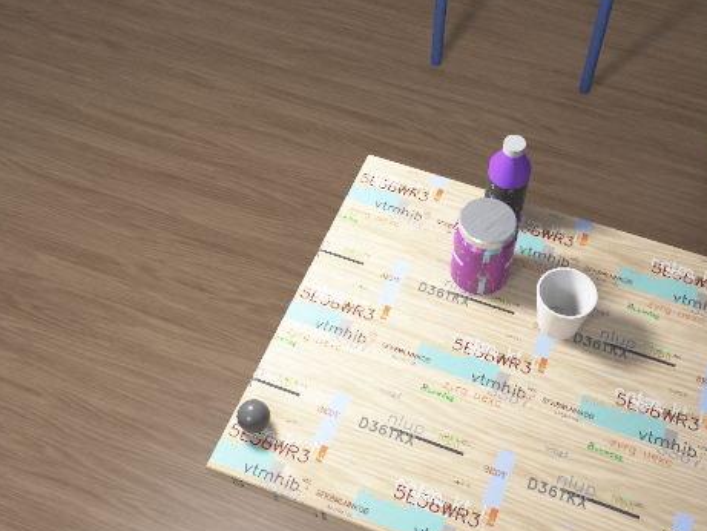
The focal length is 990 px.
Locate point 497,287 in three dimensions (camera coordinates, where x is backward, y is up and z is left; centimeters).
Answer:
(-136.4, -3.1, -20.0)

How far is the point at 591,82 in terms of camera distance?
7.925ft

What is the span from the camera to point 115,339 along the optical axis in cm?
204.9

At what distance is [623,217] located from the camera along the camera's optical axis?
2.225m

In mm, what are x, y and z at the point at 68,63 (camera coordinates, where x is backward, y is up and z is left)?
(-2513, 512, 723)

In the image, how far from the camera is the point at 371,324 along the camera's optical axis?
1349 mm

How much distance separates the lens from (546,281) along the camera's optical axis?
1314 millimetres

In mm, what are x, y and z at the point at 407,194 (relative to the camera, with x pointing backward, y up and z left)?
(-1480, 107, -81)

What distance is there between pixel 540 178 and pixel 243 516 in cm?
103.1

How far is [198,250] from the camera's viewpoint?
2177 mm

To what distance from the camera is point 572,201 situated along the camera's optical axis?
7.384 ft

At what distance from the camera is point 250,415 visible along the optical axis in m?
1.228

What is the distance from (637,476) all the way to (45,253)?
1.431 m

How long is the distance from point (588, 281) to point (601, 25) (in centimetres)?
115.2

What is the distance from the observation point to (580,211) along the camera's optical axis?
7.334ft
